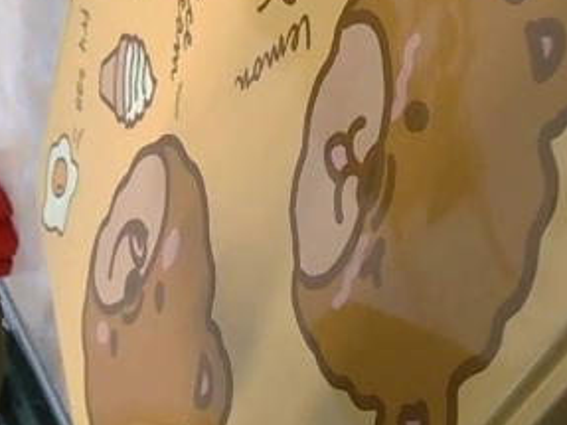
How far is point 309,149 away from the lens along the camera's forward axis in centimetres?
11.3

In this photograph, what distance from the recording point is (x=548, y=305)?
0.08 metres

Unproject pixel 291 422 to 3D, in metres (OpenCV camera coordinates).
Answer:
(0.001, 0.027, 0.113)

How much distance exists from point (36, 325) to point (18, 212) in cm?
6.7

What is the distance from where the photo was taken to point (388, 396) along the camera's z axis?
0.321ft

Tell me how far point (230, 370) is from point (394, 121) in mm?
49

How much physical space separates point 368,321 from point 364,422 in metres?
0.01

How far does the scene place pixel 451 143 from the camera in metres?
0.09

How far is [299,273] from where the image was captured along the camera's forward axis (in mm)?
113

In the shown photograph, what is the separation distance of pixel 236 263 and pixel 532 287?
0.06m

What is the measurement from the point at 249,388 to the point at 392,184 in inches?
1.60

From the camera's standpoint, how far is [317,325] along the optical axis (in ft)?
0.36

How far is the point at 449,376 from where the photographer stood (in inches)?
3.56

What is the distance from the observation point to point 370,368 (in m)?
0.10

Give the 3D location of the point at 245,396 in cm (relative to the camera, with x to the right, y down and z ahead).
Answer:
(-0.5, 2.6, 12.3)

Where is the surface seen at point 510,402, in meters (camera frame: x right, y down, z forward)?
(0.022, 0.018, 0.084)

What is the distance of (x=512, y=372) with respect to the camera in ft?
0.28
